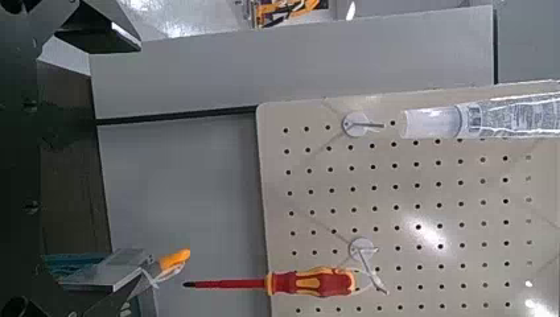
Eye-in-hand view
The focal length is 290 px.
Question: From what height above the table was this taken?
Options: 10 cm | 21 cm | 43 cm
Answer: 43 cm

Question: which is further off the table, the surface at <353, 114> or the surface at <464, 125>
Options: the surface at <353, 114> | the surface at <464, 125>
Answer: the surface at <464, 125>

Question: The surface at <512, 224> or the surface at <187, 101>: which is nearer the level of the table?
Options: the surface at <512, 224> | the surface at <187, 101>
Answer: the surface at <187, 101>

